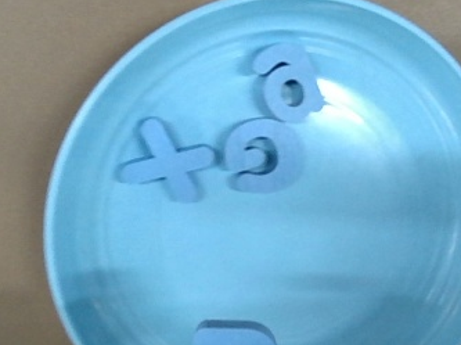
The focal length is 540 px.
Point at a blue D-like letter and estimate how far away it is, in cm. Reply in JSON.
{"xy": [294, 96], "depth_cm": 23.0}
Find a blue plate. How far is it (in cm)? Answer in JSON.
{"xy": [357, 243], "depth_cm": 25.2}
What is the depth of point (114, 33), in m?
0.216
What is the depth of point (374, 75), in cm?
23.0
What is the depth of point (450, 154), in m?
0.241
